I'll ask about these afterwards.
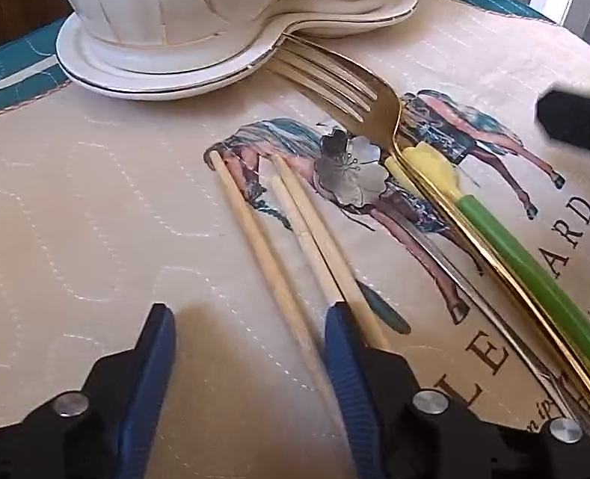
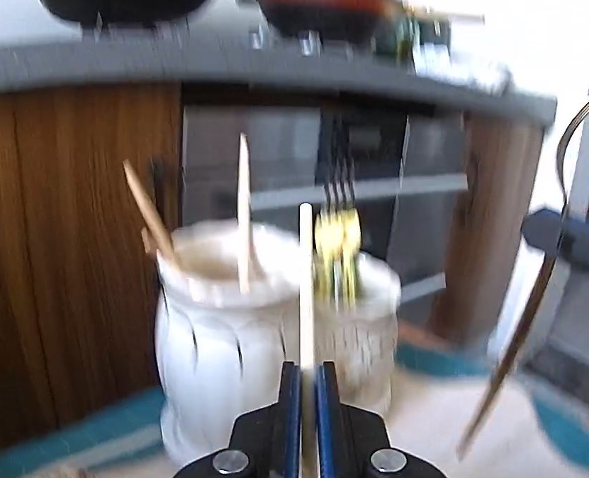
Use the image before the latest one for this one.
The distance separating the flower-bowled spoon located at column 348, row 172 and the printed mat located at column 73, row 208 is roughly 10 centimetres.
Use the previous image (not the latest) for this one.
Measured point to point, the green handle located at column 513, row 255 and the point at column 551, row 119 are 5 centimetres apart.
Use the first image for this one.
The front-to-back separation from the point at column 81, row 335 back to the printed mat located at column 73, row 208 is 2 centimetres.
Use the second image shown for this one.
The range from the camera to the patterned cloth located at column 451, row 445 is 30 centimetres.
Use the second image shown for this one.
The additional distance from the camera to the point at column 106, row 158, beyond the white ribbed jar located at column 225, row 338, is 23 centimetres.
